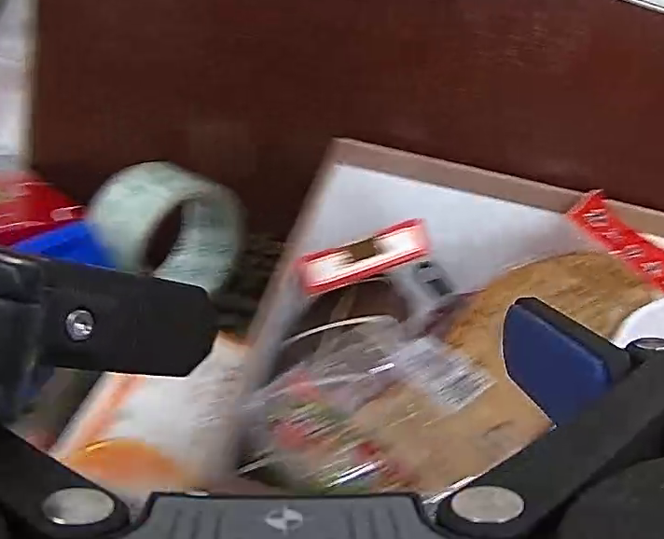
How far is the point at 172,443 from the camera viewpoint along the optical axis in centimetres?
28.8

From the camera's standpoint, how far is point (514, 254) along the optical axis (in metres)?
0.42

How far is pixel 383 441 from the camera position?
247 millimetres

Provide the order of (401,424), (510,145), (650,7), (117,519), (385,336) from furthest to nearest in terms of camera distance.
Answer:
(510,145) > (650,7) > (385,336) > (401,424) > (117,519)

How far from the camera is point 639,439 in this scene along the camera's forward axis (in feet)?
0.24

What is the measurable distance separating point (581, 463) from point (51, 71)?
1.472ft

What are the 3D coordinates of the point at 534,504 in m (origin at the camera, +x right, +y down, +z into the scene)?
(0.020, 0.023, 0.064)

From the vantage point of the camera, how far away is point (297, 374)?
0.27 metres

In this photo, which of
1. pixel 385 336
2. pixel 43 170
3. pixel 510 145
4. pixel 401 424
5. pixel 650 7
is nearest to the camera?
pixel 401 424

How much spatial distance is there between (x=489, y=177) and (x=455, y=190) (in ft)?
0.07

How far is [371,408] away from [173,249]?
0.20m

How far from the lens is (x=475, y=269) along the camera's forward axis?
1.403 feet

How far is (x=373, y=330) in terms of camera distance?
305mm

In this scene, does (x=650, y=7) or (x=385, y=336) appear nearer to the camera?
(x=385, y=336)

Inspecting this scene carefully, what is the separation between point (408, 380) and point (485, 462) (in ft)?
0.15

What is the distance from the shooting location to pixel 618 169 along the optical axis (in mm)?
399

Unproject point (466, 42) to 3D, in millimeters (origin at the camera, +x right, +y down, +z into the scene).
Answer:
(79, -128, 380)

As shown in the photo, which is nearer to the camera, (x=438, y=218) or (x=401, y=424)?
(x=401, y=424)

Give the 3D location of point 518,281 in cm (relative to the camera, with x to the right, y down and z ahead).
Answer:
(8.9, 0.7, 32.9)

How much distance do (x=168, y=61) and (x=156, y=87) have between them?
0.065 ft

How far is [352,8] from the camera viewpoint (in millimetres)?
381

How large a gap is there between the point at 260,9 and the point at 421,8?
9.5cm

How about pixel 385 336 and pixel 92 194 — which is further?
pixel 92 194
